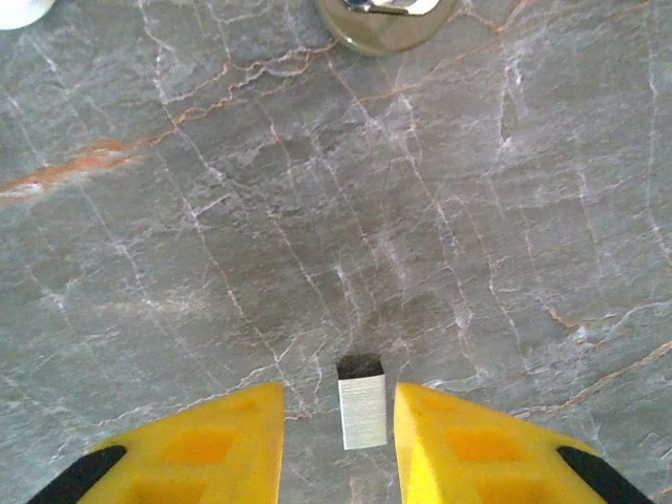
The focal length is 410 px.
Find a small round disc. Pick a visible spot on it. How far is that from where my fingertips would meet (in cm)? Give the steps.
Where the fingertips would meet: at (341, 402), depth ~ 9.3 cm
Small round disc: at (370, 34), depth ~ 7.6 cm
Ahead = object depth - fingertip depth = 7.6 - 9.3 = -1.7 cm
Right of the fingertips ~ 0.5 cm
Down from the fingertips ~ -7.5 cm
Straight-line distance = sqrt(ahead**2 + right**2 + down**2) = sqrt((-1.7)**2 + 0.5**2 + (-7.5)**2) = 7.7 cm
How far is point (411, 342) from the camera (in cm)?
11.0
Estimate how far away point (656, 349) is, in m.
0.12
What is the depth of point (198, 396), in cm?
11.1
